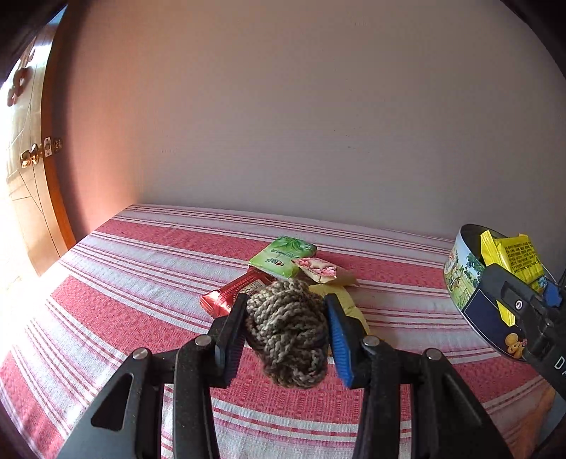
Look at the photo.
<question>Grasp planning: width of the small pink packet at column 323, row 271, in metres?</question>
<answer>0.022 m</answer>
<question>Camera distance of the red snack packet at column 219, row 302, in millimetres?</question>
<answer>184 mm</answer>
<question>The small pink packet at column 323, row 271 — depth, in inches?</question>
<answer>7.9 in</answer>
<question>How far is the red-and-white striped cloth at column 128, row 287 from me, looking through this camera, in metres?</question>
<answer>0.214 m</answer>
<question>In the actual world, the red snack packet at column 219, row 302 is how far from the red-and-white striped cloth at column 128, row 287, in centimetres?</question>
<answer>13.7 cm</answer>
